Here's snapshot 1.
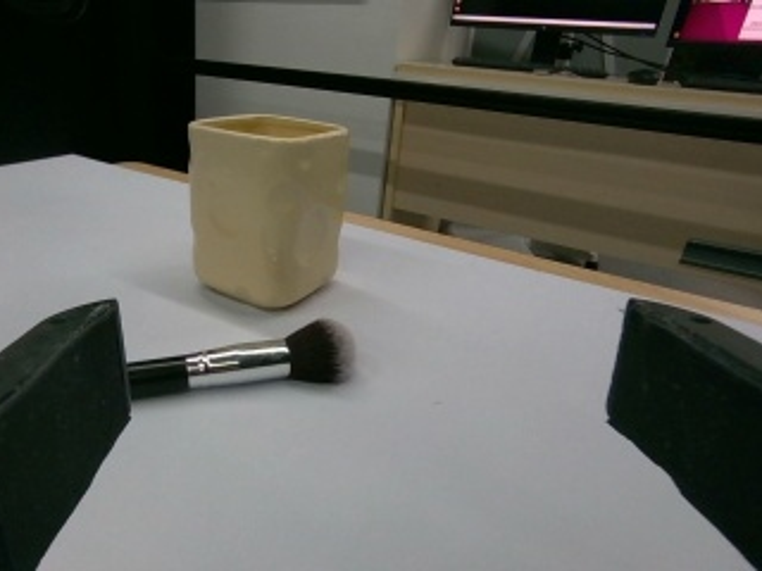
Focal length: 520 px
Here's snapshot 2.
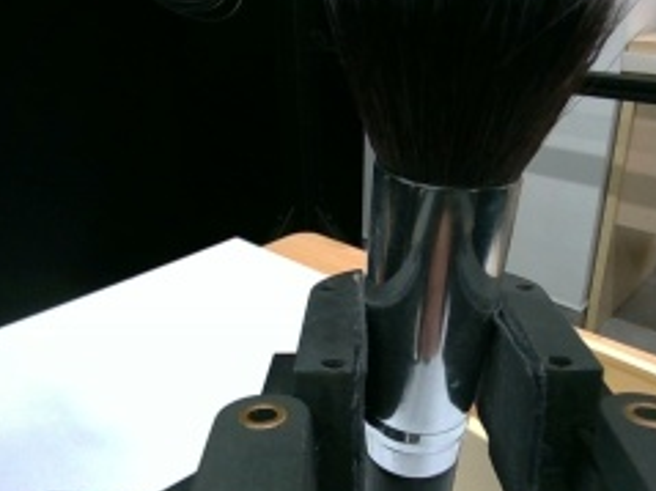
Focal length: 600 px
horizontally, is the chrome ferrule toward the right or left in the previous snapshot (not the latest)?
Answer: left
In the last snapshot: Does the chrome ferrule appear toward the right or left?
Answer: right
